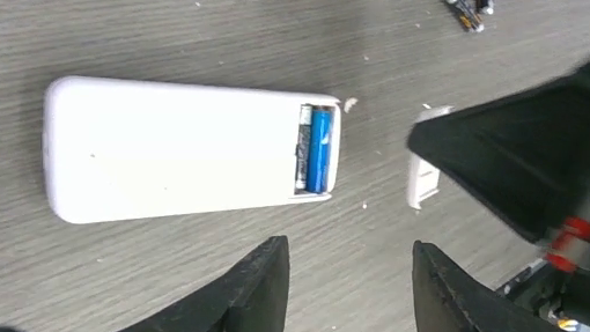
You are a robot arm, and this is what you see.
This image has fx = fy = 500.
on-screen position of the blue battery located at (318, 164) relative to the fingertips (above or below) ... Above.
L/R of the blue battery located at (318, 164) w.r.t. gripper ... Left.
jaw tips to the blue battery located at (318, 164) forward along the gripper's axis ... 9.3 centimeters.
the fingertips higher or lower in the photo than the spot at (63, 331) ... Higher.
